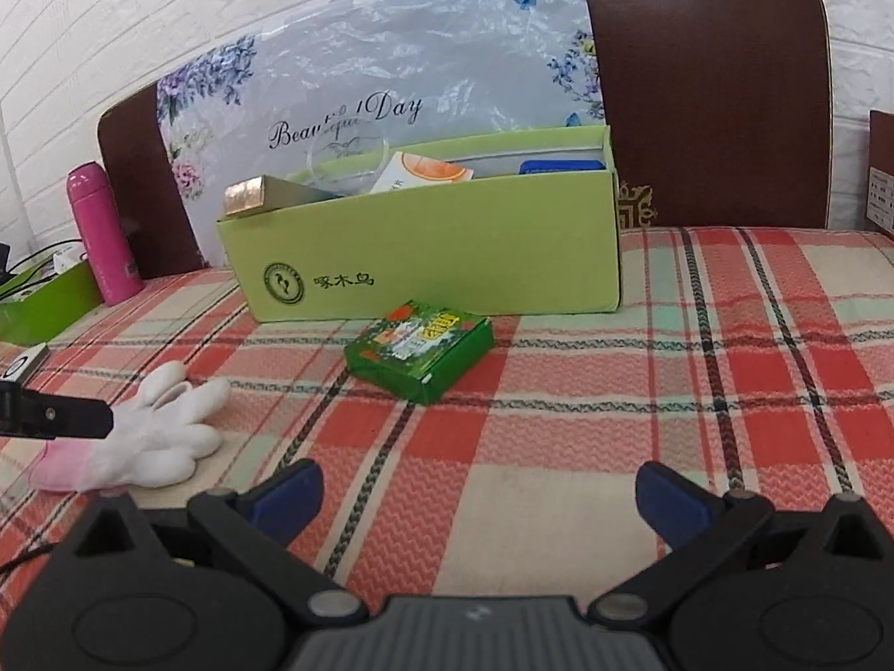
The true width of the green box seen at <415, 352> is 62 millimetres.
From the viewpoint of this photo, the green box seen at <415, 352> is 256 millimetres away.
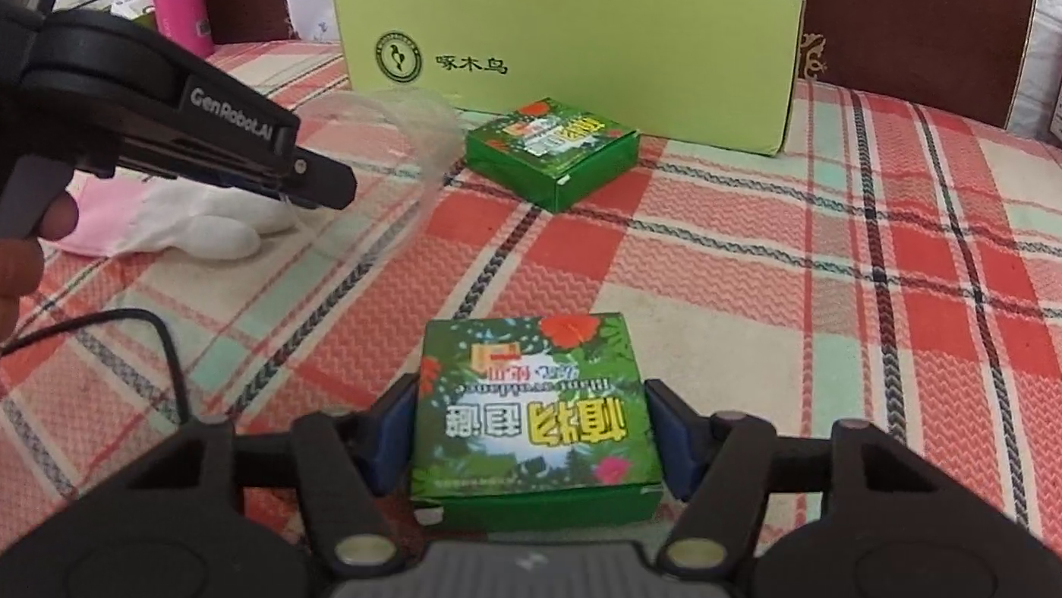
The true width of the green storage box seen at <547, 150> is 69 millimetres.
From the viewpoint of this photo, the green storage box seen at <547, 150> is 254 millimetres away.
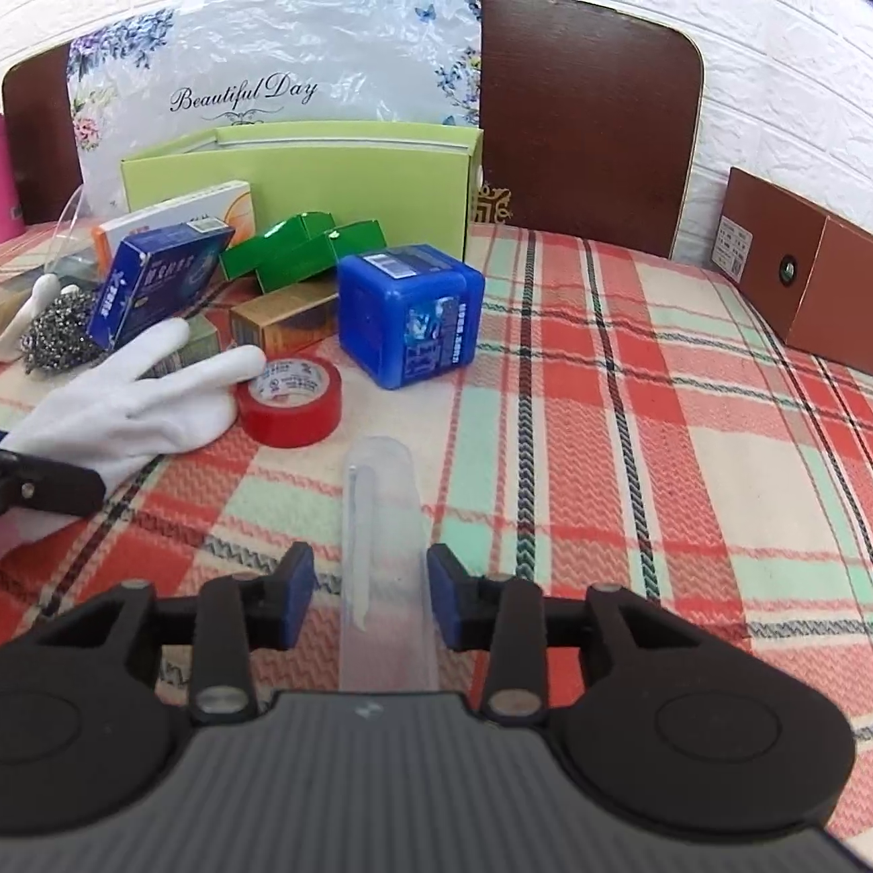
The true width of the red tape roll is 45 millimetres.
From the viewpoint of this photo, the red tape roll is 208 millimetres away.
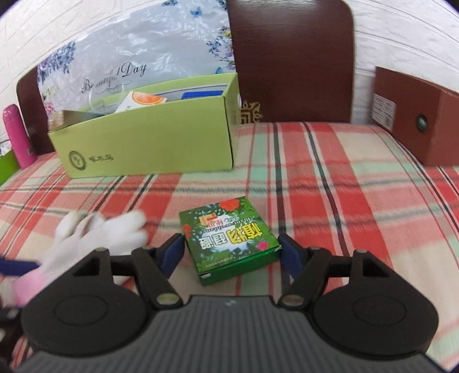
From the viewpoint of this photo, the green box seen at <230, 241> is 128 millimetres away.
